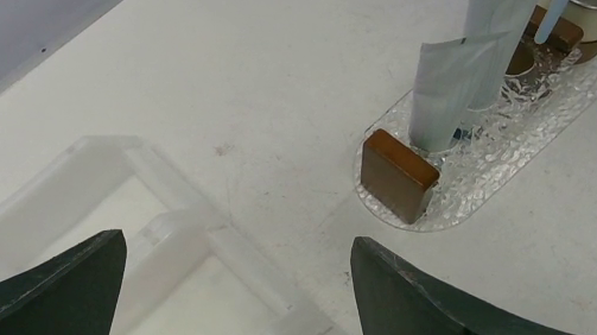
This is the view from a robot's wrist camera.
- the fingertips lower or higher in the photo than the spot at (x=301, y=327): higher
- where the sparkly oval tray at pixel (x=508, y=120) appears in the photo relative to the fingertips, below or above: above
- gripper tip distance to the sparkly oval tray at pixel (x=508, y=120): 13.6 inches
